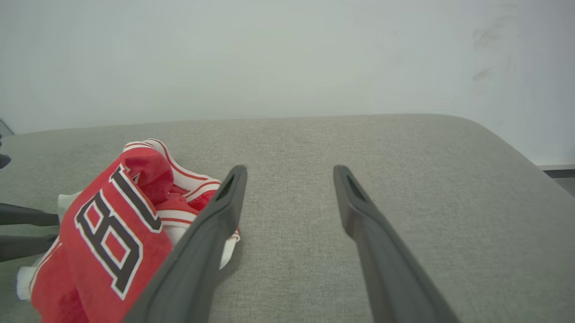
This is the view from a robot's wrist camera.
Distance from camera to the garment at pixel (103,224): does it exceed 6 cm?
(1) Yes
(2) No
(1) Yes

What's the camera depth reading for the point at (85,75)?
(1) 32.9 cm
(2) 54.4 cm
(2) 54.4 cm

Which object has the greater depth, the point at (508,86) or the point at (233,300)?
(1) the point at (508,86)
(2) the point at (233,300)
(1) the point at (508,86)

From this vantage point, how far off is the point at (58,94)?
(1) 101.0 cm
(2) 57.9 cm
(2) 57.9 cm

